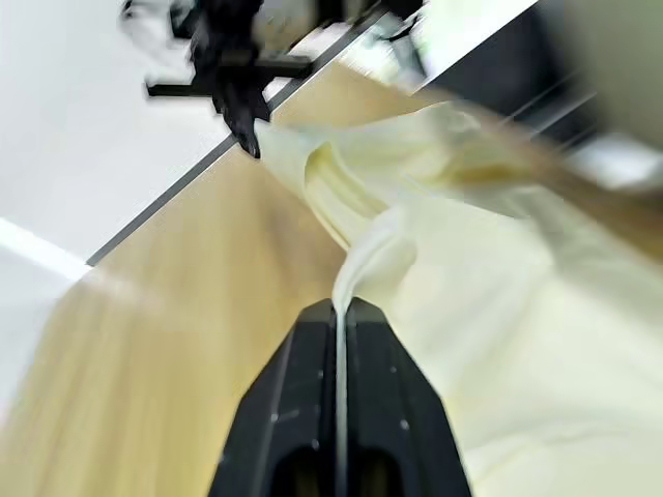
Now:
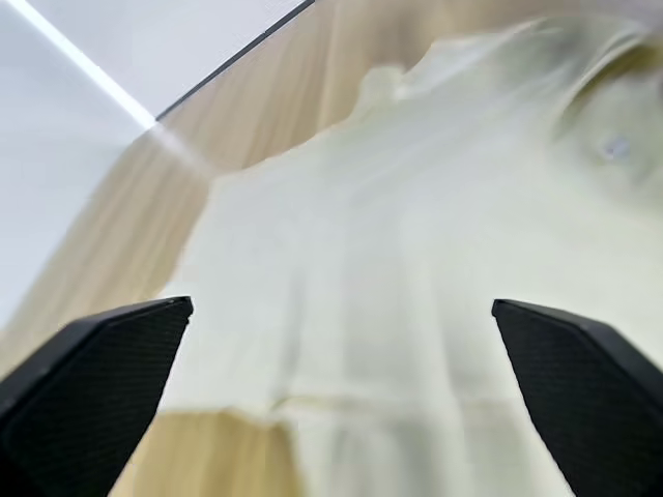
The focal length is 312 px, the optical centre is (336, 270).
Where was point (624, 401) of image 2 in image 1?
on the gripper
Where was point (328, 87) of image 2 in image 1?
[280, 248]
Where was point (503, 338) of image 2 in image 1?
on the gripper
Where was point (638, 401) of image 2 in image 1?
on the gripper
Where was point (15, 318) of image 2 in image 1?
out of view
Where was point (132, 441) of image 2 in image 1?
on the gripper
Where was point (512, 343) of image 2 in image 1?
on the gripper
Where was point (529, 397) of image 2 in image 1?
on the gripper
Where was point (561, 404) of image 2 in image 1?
on the gripper
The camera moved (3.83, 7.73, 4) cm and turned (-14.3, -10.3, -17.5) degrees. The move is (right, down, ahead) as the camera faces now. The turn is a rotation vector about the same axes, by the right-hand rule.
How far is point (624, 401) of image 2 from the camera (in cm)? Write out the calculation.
In image 1: it moves with the camera, so can't triangulate
Estimated depth ≈ 5.3 cm
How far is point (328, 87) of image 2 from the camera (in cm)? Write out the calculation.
In image 1: (280, 248)
Lens distortion: small
Without the rotation = (280, 248) rotated by (14.3, 10.3, 17.5) degrees = (356, 160)
Parallax in y = 160 − 87 = 73 px
Pixels from centre = 160 − 270 = -110 px
Depth = (focal length × move down − pixels from centre × move ahead) ÷ parallax = (312 × 7.73 − (-110) × 4) ÷ 73 = (2411.76 − (-440)) ÷ 73 = 2851.76 ÷ 73 = 39.1 cm
